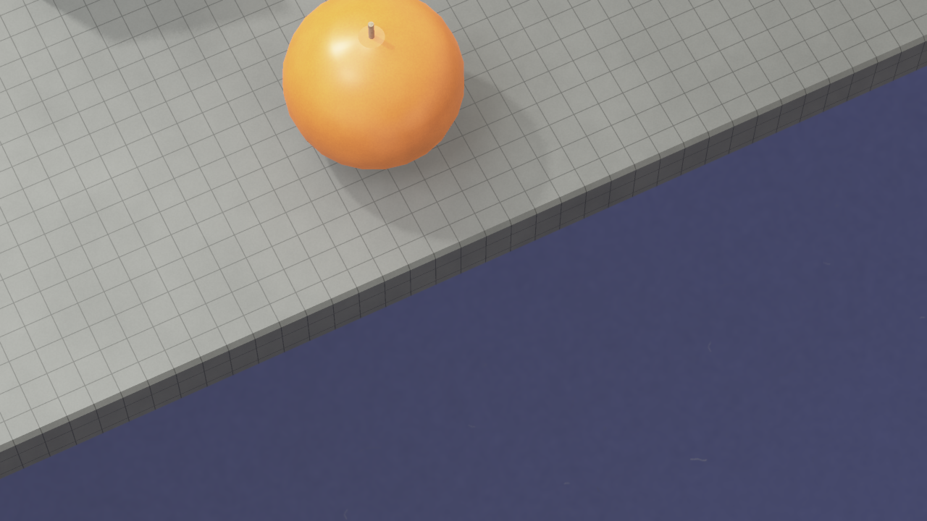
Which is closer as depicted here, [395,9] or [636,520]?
[395,9]

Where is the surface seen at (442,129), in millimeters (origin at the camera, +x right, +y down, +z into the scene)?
(-9, -56, 1179)

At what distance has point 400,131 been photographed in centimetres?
116.3

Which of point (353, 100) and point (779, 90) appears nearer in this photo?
point (353, 100)

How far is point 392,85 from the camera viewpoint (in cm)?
115.5

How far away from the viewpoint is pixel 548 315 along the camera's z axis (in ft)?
6.647

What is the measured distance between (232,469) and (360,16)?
2.806 ft

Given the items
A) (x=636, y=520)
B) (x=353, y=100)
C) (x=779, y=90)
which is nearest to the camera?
(x=353, y=100)

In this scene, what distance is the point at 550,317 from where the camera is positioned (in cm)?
202.6

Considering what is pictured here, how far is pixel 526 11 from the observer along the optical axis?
124.8 centimetres

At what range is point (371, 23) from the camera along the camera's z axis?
1.150 meters

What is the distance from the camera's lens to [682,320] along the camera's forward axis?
202.5 centimetres

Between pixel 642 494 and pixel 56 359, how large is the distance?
0.856 meters

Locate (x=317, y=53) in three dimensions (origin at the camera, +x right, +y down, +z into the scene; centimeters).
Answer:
(-6.1, -8.6, 116.2)

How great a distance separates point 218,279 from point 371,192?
0.077m

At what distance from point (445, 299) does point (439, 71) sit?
0.873m

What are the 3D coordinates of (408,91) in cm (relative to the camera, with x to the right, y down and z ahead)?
(-2.3, -7.0, 115.7)

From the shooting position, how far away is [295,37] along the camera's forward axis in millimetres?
1179

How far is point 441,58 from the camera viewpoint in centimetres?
116.7

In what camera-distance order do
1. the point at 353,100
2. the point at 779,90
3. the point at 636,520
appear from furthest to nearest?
the point at 636,520 → the point at 779,90 → the point at 353,100

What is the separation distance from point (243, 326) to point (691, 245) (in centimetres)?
91.0

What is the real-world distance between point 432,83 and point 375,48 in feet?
0.093
